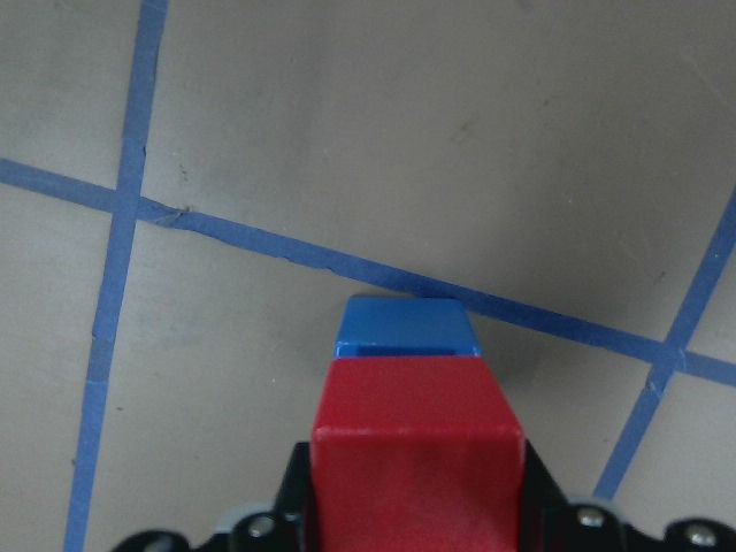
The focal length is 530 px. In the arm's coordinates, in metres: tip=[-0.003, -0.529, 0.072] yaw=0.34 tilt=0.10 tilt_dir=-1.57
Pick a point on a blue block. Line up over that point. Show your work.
Blue block: pixel (382, 327)
Going straight down, the gripper lands at: (409, 468)
Error right in the picture ≈ -0.009 m
Error up in the picture ≈ 0.032 m
Picture right, in the arm's axes = (cos(yaw), sin(yaw)) = (cos(0.34), sin(0.34)) = (0.943, 0.333)
Picture up, in the arm's axes = (-sin(yaw), cos(yaw)) = (-0.333, 0.943)
Move = error right × picture right + error up × picture up = -0.009 × (0.943, 0.333) + 0.032 × (-0.333, 0.943) = (-0.019, 0.027) m
Goal = tip + move = (-0.003, -0.529) + (-0.019, 0.027) = (-0.022, -0.502) m
Distance to move = √((-0.019)² + 0.027²) = 0.033 m
Lined up before the move (within 0.02 m)? 0.033 ≥ 0.02, so no
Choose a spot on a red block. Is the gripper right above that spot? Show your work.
Red block: pixel (418, 436)
Going straight down, the gripper lands at: (409, 468)
Error right in the picture ≈ 0.001 m
Error up in the picture ≈ 0.025 m
Picture right, in the arm's axes = (cos(yaw), sin(yaw)) = (cos(0.34), sin(0.34)) = (0.943, 0.333)
Picture up, in the arm's axes = (-sin(yaw), cos(yaw)) = (-0.333, 0.943)
Move = error right × picture right + error up × picture up = 0.001 × (0.943, 0.333) + 0.025 × (-0.333, 0.943) = (-0.007, 0.024) m
Goal = tip + move = (-0.003, -0.529) + (-0.007, 0.024) = (-0.010, -0.505) m
Distance to move = √((-0.007)² + 0.024²) = 0.025 m
Lined up (within 0.02 m)? 0.025 ≥ 0.02, so no
